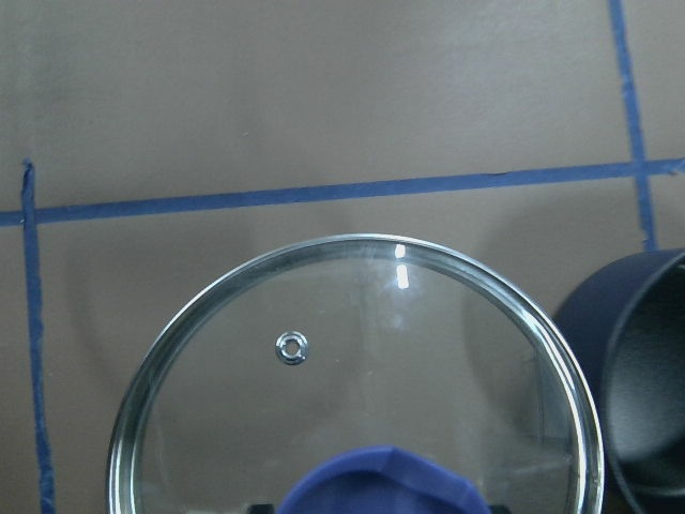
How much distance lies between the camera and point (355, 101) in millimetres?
329

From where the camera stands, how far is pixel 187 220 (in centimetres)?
32.3

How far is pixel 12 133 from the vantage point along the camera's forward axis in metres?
0.324

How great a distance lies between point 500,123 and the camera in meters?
0.330

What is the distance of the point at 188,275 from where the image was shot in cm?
32.2

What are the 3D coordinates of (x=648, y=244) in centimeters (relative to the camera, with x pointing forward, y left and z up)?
(32.9, -20.2, 1.0)

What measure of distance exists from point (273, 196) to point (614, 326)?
211mm

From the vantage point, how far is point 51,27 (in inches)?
12.91

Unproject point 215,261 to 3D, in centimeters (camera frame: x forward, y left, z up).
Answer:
(32.2, 8.2, -0.1)

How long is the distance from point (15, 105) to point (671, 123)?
1.427 ft

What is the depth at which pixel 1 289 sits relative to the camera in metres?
0.319

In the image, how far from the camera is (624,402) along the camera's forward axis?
318 mm

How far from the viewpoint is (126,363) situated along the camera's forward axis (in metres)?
0.318

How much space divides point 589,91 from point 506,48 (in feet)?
0.203

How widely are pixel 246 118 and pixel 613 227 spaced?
252 millimetres

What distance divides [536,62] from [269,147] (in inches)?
7.36

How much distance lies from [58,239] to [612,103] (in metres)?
0.376

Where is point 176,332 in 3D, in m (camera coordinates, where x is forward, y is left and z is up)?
(0.194, 0.065, -0.028)
